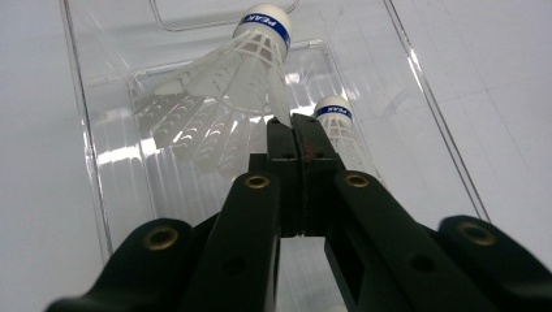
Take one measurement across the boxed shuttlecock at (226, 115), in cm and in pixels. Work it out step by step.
True span ≈ 26.0 cm
Opposite edges: (82, 129), (431, 96)
Span in the image = √((431 − 82)² + (129 − 96)²) = 351 px
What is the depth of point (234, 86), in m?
0.117
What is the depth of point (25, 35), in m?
0.196
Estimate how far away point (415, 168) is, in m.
0.210
